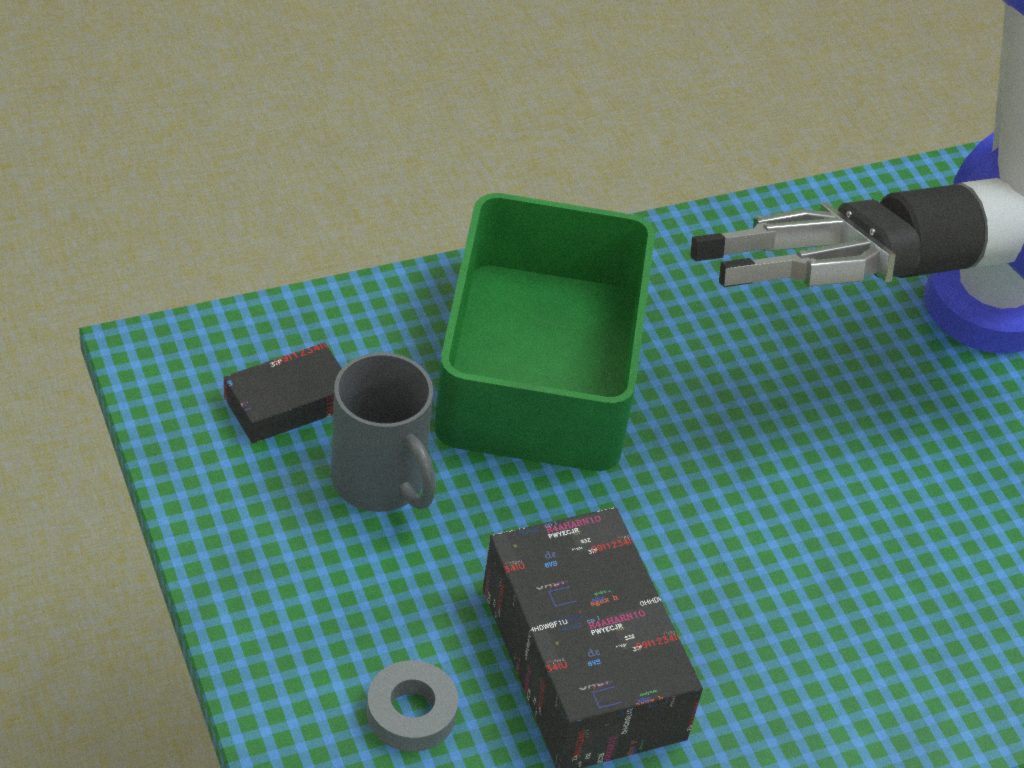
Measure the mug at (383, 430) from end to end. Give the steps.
Real span ~ 12.5 cm
Edge pixels: (383, 352), (383, 511)
Span in the image = 511 - 352 = 159 px
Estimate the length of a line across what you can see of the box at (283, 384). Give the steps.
Real span ~ 5.9 cm
Edge pixels: (274, 359), (298, 426)
Span in the image = sqrt((298 - 274)**2 + (426 - 359)**2) = 71 px
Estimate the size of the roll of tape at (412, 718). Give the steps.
Real span ~ 6.8 cm
Edge pixels: (412, 660), (412, 751)
Span in the image = 751 - 660 = 91 px
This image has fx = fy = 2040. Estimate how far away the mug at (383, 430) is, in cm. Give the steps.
Depth = focal length * real span / span in the image = 2040 * 12.5 / 159 = 160.4 cm
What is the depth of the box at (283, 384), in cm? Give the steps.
Depth = focal length * real span / span in the image = 2040 * 5.9 / 71 = 169.5 cm
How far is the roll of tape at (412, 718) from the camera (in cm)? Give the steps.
Depth = focal length * real span / span in the image = 2040 * 6.8 / 91 = 152.4 cm
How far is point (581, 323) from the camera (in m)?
1.736
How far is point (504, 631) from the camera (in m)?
1.508
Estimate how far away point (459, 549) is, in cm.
156.9
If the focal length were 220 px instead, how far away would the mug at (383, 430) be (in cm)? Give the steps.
Depth = focal length * real span / span in the image = 220 * 12.5 / 159 = 17.3 cm
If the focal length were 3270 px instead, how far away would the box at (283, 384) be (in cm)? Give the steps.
Depth = focal length * real span / span in the image = 3270 * 5.9 / 71 = 271.7 cm
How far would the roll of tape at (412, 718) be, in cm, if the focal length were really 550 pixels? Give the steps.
Depth = focal length * real span / span in the image = 550 * 6.8 / 91 = 41.1 cm
